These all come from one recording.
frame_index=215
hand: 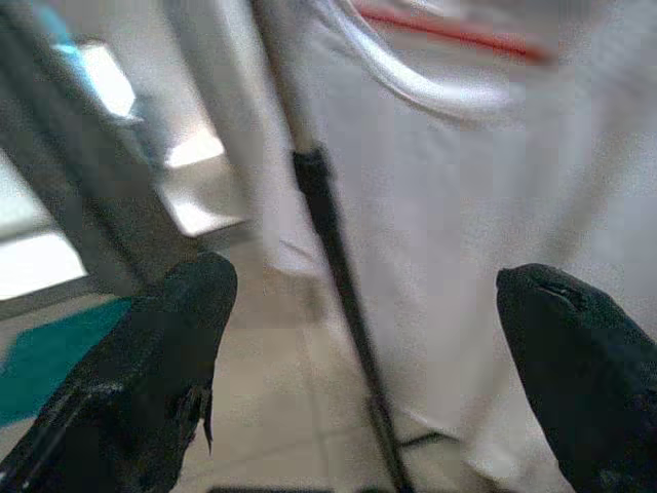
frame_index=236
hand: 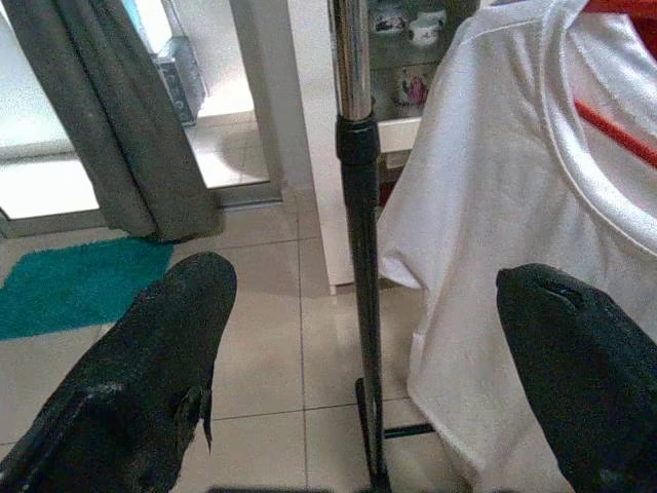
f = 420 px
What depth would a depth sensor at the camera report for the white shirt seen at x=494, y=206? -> 15.6in
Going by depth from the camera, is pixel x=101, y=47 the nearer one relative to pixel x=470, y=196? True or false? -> False
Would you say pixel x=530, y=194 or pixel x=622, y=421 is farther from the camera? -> Pixel x=530, y=194
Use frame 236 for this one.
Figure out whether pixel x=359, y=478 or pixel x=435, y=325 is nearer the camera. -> Pixel x=435, y=325
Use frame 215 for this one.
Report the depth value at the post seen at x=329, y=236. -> 13.5in
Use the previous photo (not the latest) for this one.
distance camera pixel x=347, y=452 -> 33.3in
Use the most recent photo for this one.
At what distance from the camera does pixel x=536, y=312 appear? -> 3.4in
